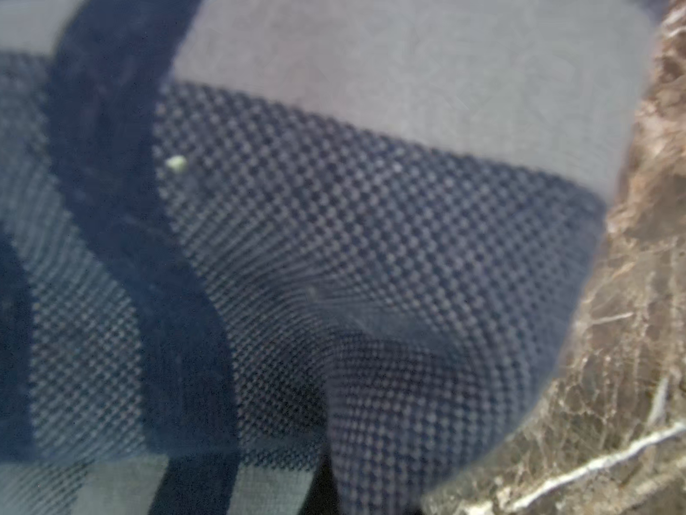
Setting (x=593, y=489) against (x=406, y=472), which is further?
(x=593, y=489)

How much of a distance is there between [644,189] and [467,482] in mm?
137

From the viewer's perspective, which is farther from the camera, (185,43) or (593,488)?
(593,488)

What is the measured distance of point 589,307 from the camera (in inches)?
4.55

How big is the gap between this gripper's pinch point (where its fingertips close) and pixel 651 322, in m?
0.129

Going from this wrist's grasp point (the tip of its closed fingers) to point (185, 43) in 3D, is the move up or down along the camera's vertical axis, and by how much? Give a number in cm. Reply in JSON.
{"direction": "up", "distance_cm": 8.4}

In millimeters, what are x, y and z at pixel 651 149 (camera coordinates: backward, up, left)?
(-113, 42, -128)

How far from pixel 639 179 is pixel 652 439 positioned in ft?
0.338

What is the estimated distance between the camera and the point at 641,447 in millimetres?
116

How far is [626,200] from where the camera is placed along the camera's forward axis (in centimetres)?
11.4

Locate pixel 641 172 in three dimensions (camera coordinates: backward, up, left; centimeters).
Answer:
(-11.4, 3.3, -12.4)

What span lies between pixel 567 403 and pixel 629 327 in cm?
3.9

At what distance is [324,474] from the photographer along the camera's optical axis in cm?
6.5

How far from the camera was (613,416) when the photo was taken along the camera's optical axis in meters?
0.116

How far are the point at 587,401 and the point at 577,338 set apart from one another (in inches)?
1.02

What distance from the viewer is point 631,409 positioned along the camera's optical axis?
11.6 cm

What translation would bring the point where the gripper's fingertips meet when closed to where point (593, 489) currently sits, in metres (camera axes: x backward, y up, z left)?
(-0.023, -0.041, -0.102)

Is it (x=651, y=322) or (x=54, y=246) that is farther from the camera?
(x=651, y=322)

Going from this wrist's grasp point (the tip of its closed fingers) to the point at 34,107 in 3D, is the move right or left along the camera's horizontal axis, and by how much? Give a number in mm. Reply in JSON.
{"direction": "left", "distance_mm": 56}

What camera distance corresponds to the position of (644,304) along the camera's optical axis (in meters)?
0.115

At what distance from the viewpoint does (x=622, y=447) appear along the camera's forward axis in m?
0.117

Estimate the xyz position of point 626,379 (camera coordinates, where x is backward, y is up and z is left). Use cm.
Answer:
(-11.6, -4.8, -12.0)

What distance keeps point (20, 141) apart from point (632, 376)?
0.199 metres

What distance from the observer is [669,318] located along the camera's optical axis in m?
0.115
